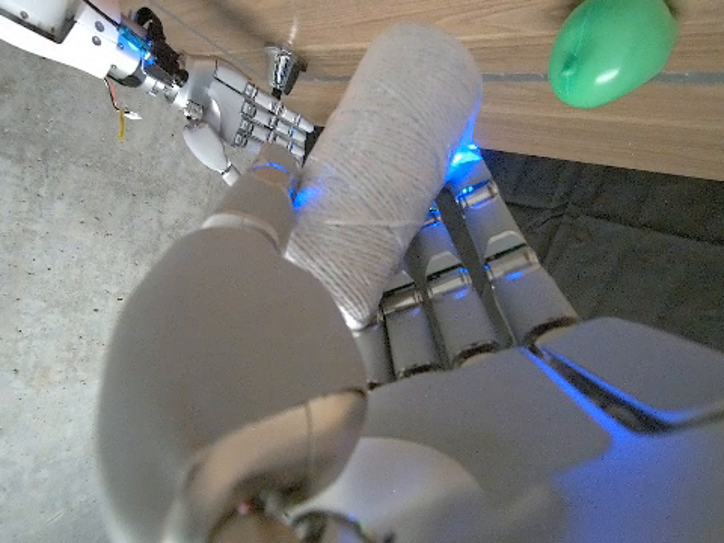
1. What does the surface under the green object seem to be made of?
It seems to be made of wood, or something with a wood-grain finish.
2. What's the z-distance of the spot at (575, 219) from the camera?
Roughly 69.0cm.
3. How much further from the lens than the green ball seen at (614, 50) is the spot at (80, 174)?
Roughly 42.2cm.
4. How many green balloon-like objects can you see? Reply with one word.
One
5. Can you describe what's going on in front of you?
My hand is gripping a light grey cylinder that looks like a spool wound with string or yarn, with blue light glowing around my fingers. Another robotic hand is at the upper left, near a small shiny metallic object, and a green balloon-like object rests on a wood-grain surface at the upper right. A speckled grey floor is visible on the left, with a dark area on the right.
